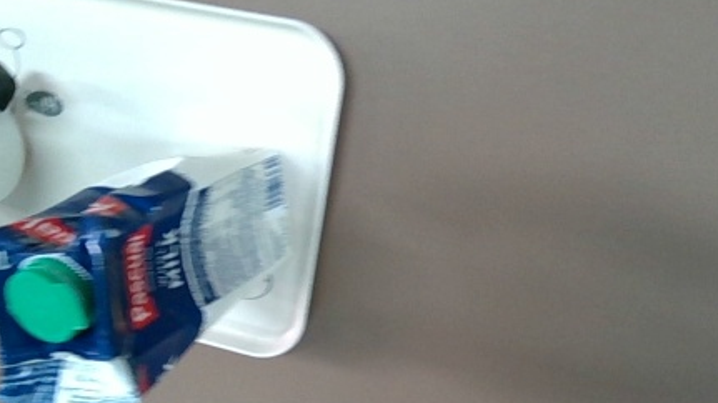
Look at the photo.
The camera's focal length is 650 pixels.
Do you think the green cap seen at column 45, row 295 is too wide for the gripper fingers if they open to 2 cm? Yes.
Determine whether the green cap seen at column 45, row 295 must move left or right to become horizontally centred in the image. Right.
Does moving the green cap seen at column 45, row 295 to where the tray seen at column 134, row 79 is mean moving it farther from the camera or closer to the camera? Farther.
Considering only the vertical axis of the image, is the tray seen at column 134, row 79 down or up from the green cap seen at column 45, row 295? Up.
